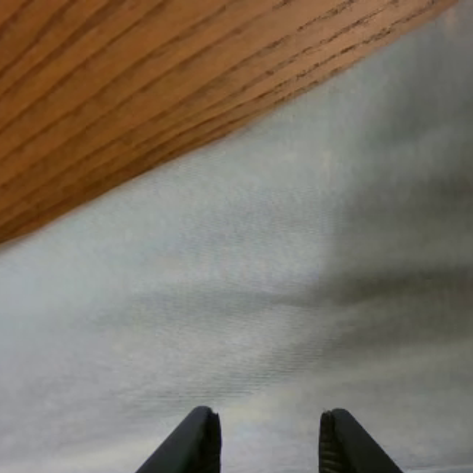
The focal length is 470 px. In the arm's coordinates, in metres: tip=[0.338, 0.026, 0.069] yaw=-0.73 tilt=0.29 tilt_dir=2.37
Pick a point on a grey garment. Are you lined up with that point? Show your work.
Grey garment: pixel (432, 259)
Spot straight below the gripper: (332, 275)
Gap right in the image ~ 0.032 m
Gap up in the image ~ 0.010 m
Image right, in the arm's axes = (cos(yaw), sin(yaw)) = (cos(-0.73), sin(-0.73)) = (0.745, -0.667)
Image up, in the arm's axes = (-sin(yaw), cos(yaw)) = (0.667, 0.745)
Move = gap right * image right + gap up * image up = 0.032 * (0.745, -0.667) + 0.010 * (0.667, 0.745) = (0.031, -0.014) m
Target = tip + move = (0.338, 0.026) + (0.031, -0.014) = (0.369, 0.012) m
Length of the move = sqrt(0.031**2 + (-0.014)**2) = 0.034 m
Lined up (within 0.02 m)? 0.034 >= 0.02, so no
